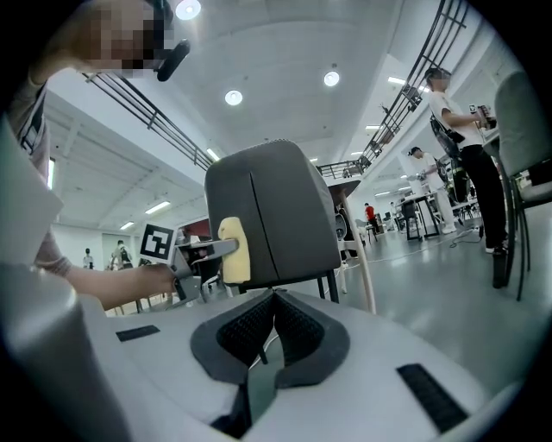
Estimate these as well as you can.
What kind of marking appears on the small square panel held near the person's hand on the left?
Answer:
A black and white fiducial-style marker
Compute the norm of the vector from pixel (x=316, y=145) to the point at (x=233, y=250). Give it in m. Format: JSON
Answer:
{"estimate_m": 9.51}
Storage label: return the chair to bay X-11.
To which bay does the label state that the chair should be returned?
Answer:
X-11
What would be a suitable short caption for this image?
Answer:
Gripper view of a grey chair in a busy hall
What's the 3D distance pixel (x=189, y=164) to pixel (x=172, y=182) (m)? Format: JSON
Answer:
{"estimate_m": 0.85}
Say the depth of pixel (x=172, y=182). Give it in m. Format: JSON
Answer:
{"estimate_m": 3.05}
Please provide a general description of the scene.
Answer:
The photo shows a large, bright indoor hall seen from a camera mounted on a gripper, with a dark grey chair in front of it. A person on the left holds a device with a square marker, and a yellow item is against the chair's backrest. Several other people are standing or working at tables in the background.
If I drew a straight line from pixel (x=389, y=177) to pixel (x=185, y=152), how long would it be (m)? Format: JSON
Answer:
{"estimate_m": 9.48}
